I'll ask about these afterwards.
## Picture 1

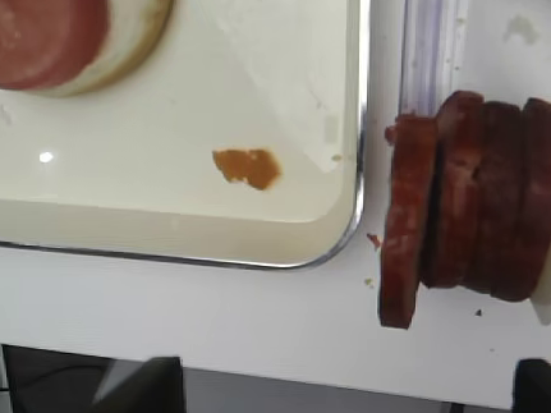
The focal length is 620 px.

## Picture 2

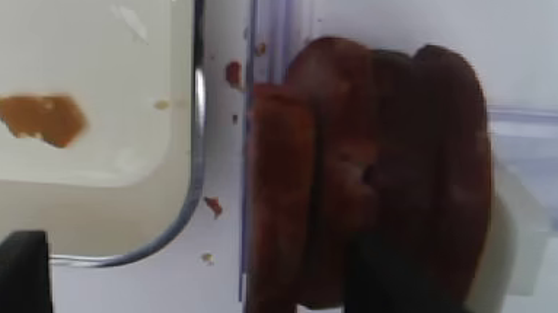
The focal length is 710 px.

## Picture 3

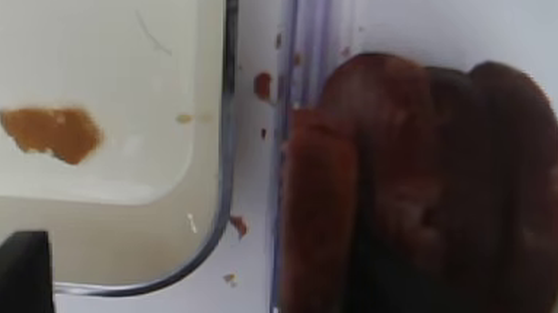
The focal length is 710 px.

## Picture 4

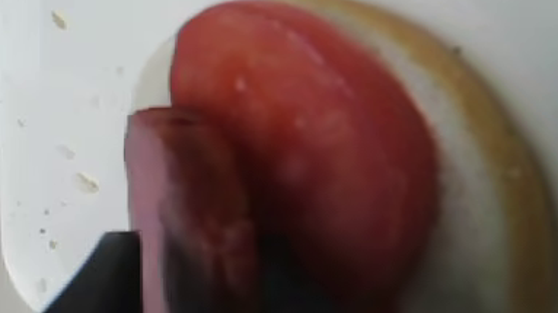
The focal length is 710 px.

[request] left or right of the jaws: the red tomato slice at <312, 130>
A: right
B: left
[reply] A
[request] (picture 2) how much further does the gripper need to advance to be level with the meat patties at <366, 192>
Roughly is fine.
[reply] 2 cm
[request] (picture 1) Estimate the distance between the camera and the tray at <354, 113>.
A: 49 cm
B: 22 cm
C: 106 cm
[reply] B
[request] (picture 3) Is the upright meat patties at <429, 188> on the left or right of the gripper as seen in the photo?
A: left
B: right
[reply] B
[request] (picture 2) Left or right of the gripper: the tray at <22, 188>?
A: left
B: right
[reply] A
